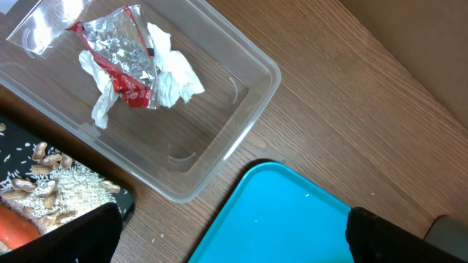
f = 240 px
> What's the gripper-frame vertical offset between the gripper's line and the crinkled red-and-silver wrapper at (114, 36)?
52 millimeters up
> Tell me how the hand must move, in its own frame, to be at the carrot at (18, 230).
261 millimeters to the left, 160 millimeters down, 131 millimeters forward
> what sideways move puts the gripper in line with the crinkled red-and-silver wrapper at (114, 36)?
138 millimeters to the left
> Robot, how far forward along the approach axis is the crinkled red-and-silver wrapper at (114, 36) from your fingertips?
220 millimeters
